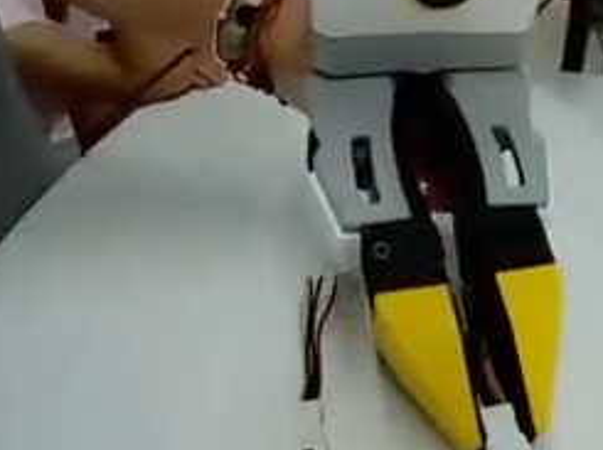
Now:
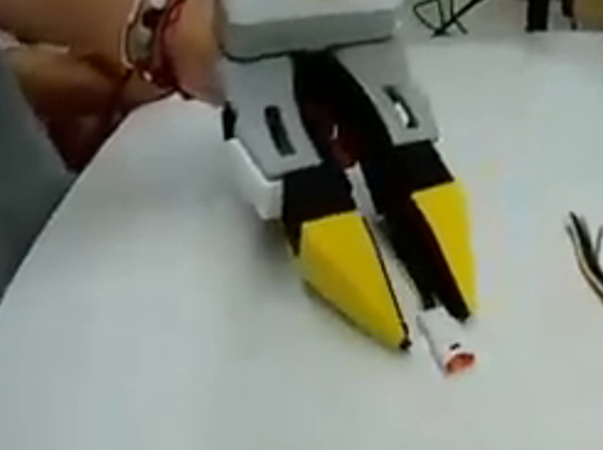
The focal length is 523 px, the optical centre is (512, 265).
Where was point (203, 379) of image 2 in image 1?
[89, 423]
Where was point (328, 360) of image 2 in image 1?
[198, 432]
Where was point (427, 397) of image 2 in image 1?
out of view
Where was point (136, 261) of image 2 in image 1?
[76, 281]
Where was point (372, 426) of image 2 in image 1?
out of view
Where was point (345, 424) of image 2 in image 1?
out of view
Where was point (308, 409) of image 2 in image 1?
out of view
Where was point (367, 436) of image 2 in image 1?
out of view
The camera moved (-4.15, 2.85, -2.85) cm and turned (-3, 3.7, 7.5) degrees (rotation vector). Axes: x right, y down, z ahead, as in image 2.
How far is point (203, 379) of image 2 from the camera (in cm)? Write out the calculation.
Match in image 1: (89, 423)
Lens distortion: too large to triangulate
Depth by eye ≈ 15.2 cm
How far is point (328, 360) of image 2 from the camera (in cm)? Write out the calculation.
Match in image 1: (198, 432)
Lens distortion: too large to triangulate
Depth by eye ≈ 16.5 cm
